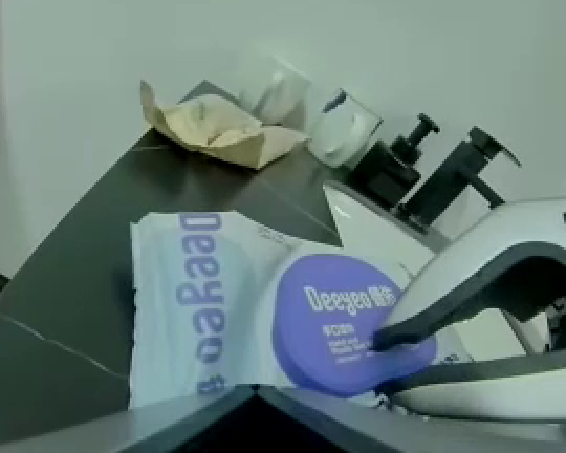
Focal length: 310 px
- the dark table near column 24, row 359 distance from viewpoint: 7.3 cm
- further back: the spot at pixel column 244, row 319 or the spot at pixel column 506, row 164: The spot at pixel column 506, row 164
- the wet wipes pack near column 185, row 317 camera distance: 9.7 cm
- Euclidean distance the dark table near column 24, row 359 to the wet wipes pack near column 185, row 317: 5.3 cm
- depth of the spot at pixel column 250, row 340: 10.7 cm
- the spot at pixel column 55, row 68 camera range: 37.8 cm
